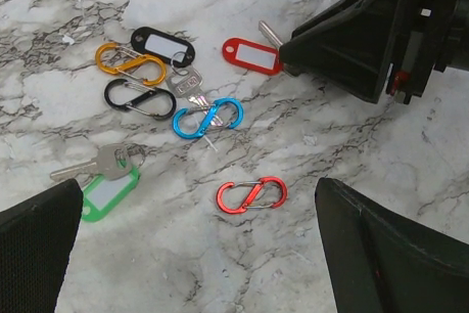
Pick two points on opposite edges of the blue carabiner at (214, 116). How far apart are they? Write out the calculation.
Physical size: about 5.2 cm
Endpoints: (173, 128), (242, 109)
Size in the image = sqrt((242 - 173)^2 + (128 - 109)^2) = 72 px
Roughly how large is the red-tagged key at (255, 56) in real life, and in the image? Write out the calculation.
Physical size: about 4.7 cm
Endpoints: (223, 47), (281, 64)
Size in the image = sqrt((281 - 223)^2 + (64 - 47)^2) = 60 px
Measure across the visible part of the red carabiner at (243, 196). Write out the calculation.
Physical size: about 5.2 cm
Endpoints: (216, 200), (286, 190)
Size in the image = sqrt((286 - 216)^2 + (200 - 190)^2) = 71 px
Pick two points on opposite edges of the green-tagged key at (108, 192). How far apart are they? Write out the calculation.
Physical size: about 2.3 cm
Endpoints: (95, 178), (118, 202)
Size in the image = sqrt((118 - 95)^2 + (202 - 178)^2) = 33 px
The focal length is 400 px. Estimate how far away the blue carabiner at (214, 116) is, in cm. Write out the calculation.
Distance = focal length * physical size / size in the image = 400 * 5.2 / 72 = 28.9 cm
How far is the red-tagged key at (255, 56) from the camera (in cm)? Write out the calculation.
Distance = focal length * physical size / size in the image = 400 * 4.7 / 60 = 31.3 cm
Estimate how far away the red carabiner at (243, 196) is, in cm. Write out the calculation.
Distance = focal length * physical size / size in the image = 400 * 5.2 / 71 = 29.3 cm
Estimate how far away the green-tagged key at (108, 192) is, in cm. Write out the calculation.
Distance = focal length * physical size / size in the image = 400 * 2.3 / 33 = 27.9 cm
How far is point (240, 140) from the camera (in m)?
0.294
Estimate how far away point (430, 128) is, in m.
0.324
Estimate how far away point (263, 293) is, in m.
0.273
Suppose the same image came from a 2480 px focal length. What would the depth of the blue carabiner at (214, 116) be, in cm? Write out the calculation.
Distance = focal length * physical size / size in the image = 2480 * 5.2 / 72 = 179.1 cm
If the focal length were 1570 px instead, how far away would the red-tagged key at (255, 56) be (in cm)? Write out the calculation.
Distance = focal length * physical size / size in the image = 1570 * 4.7 / 60 = 123.0 cm
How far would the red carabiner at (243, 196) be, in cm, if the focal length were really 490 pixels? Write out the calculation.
Distance = focal length * physical size / size in the image = 490 * 5.2 / 71 = 35.9 cm
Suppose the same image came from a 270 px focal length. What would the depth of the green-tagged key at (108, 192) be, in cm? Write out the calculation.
Distance = focal length * physical size / size in the image = 270 * 2.3 / 33 = 18.8 cm
